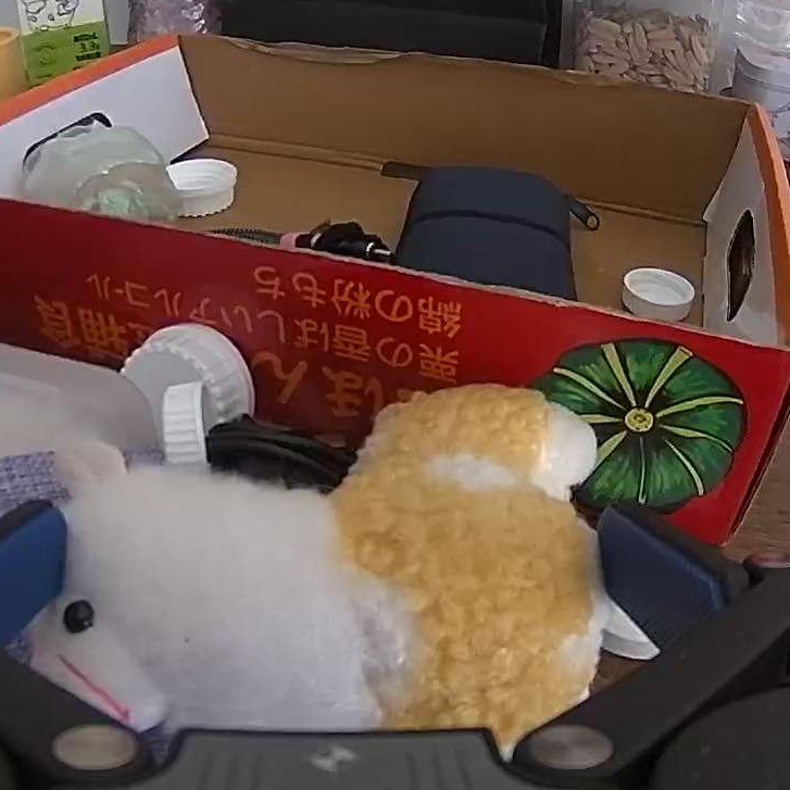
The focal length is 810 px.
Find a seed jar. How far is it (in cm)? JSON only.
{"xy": [646, 24], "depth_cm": 48.9}
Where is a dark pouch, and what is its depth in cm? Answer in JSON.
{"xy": [493, 220], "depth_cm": 31.9}
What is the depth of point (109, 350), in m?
0.267
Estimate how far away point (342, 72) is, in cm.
42.4
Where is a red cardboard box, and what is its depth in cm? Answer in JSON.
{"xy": [227, 285], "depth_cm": 22.8}
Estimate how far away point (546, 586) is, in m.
0.124
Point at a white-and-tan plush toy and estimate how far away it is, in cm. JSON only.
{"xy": [336, 578], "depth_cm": 12.4}
